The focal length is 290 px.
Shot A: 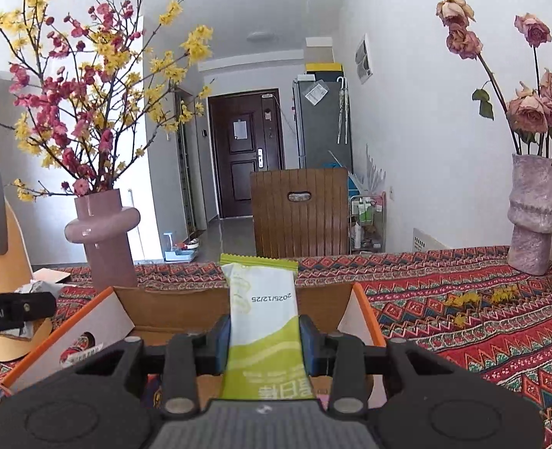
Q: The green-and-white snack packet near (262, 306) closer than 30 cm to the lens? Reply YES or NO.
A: YES
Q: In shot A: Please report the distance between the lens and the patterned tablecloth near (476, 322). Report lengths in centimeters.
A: 30.2 cm
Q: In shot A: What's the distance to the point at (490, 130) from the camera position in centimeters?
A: 70.1 cm
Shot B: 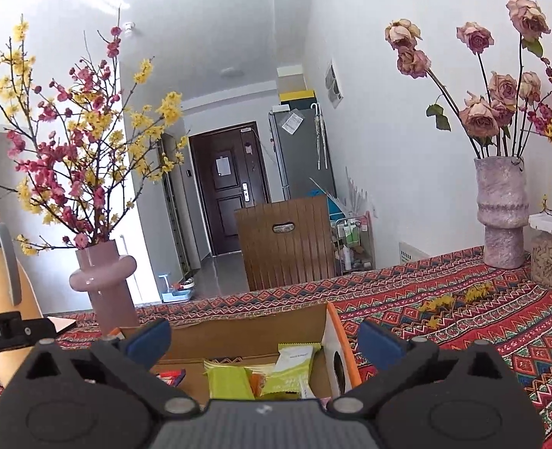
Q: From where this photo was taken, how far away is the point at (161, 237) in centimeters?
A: 308.4 cm
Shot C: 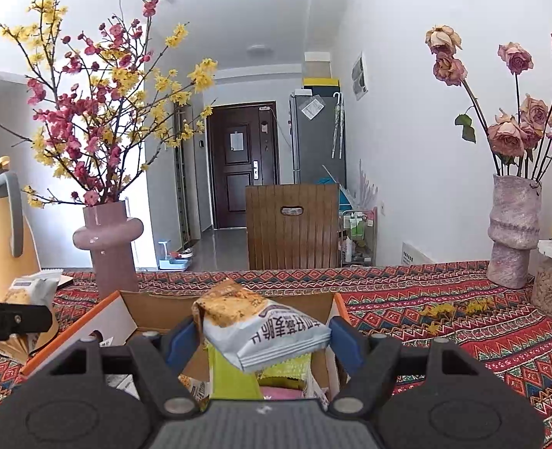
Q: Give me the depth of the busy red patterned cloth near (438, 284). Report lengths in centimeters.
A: 52.2 cm
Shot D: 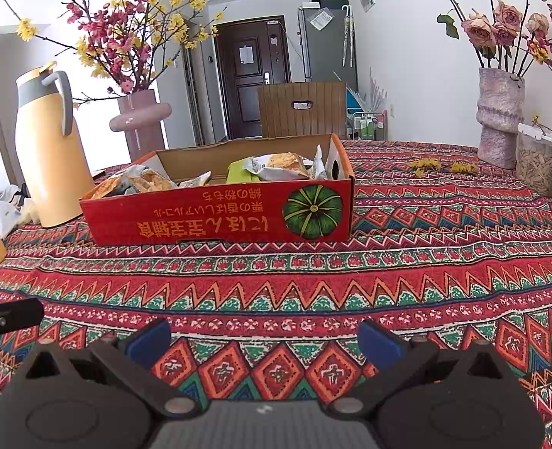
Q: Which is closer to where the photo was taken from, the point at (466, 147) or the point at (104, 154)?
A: the point at (466, 147)
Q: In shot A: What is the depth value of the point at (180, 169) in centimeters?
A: 339.1 cm
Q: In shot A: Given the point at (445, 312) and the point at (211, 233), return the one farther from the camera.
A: the point at (211, 233)
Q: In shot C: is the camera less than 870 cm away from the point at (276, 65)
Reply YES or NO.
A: YES
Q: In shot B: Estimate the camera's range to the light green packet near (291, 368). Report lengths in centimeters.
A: 28.4 cm
